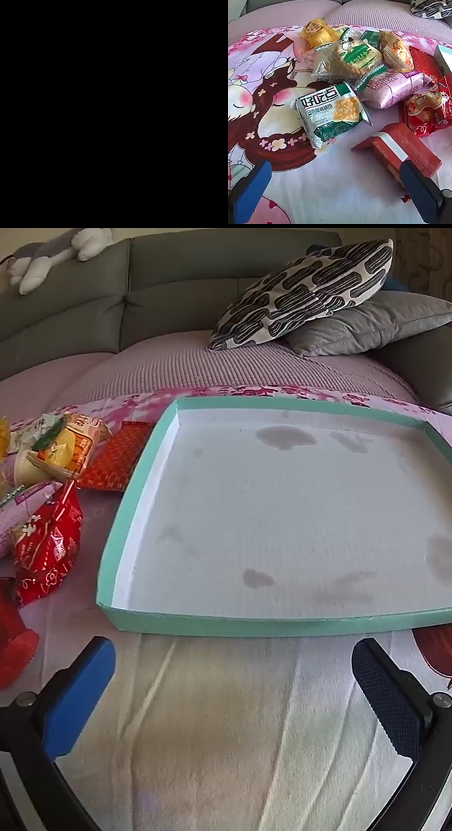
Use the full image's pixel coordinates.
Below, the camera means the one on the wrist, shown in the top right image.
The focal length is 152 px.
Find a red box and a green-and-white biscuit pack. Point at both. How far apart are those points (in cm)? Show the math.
Red box: pixel (399, 148), depth ≈ 12.5 cm
Green-and-white biscuit pack: pixel (330, 113), depth ≈ 15.1 cm
Offset across the image ≈ 7.0 cm
Depth offset = 15.1 - 12.5 = 2.6 cm
Distance = sqrt(offset across the image^2 + depth offset^2) = sqrt(7.0^2 + 2.6^2) = 7.5 cm
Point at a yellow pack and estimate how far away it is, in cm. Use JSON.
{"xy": [318, 32], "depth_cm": 23.3}
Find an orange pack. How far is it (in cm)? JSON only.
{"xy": [397, 52], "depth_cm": 19.5}
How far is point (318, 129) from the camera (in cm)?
14.3
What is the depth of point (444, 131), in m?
0.154
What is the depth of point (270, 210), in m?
0.113
